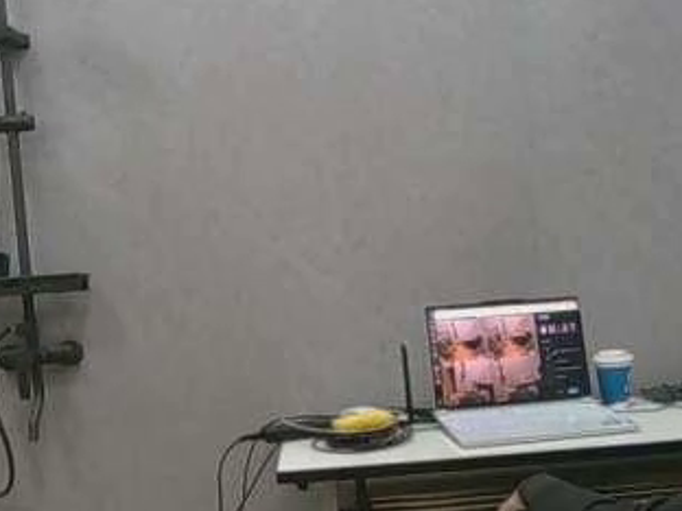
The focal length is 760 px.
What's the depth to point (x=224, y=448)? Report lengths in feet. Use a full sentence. In this image, the depth of point (x=224, y=448) is roughly 5.4 feet.
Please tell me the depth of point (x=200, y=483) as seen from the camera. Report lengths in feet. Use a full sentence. The depth of point (x=200, y=483) is 5.4 feet.
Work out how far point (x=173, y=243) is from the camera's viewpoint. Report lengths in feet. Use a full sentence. From the lens, point (x=173, y=243) is about 5.5 feet away.
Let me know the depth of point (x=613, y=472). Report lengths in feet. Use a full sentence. Point (x=613, y=472) appears at a camera distance of 4.2 feet.
